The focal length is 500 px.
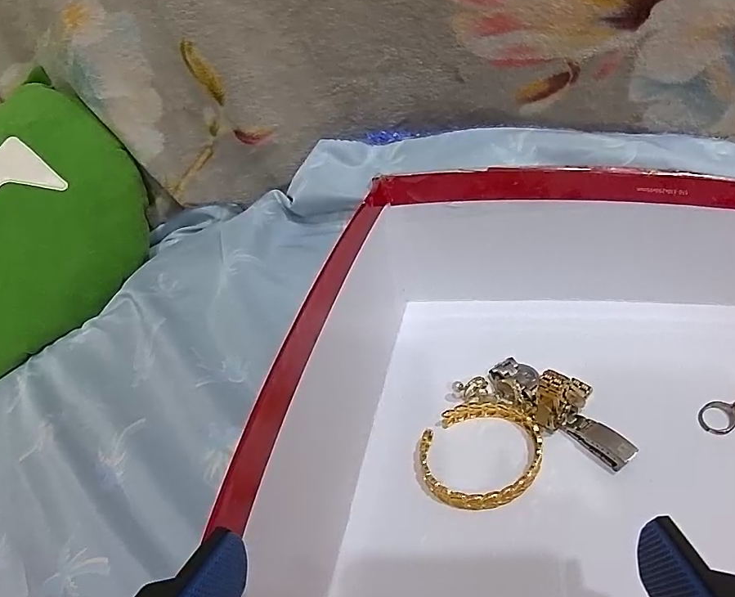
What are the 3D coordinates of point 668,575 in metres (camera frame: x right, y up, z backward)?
(0.060, -0.054, -0.076)

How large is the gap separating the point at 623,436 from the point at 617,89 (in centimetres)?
28.2

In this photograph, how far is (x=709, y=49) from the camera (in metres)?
0.288

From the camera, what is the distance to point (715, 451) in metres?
0.189

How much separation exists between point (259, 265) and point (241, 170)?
0.150 metres

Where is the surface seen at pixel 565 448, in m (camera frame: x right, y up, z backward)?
(0.092, -0.069, -0.214)

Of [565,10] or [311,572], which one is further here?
[565,10]

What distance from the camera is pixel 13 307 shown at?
38.6 cm

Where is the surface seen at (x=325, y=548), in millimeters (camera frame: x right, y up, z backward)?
(-19, -98, -182)

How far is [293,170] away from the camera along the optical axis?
461mm

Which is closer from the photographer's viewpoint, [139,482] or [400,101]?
[139,482]

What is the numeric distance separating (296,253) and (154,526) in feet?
0.748

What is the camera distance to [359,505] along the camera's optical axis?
8.38 inches

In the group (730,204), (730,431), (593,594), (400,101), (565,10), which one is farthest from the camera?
(400,101)

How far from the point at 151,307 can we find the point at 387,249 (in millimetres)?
207

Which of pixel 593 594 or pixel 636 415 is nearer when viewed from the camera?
pixel 593 594

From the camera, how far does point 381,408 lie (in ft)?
0.850

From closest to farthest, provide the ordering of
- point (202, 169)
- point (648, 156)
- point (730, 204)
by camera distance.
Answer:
point (730, 204) < point (648, 156) < point (202, 169)

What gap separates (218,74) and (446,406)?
34.5 centimetres

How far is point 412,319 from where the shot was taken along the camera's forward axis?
314 millimetres

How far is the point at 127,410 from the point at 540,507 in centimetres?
26.1

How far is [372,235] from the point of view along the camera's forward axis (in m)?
0.267

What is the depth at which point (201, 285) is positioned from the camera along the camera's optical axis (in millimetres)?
384
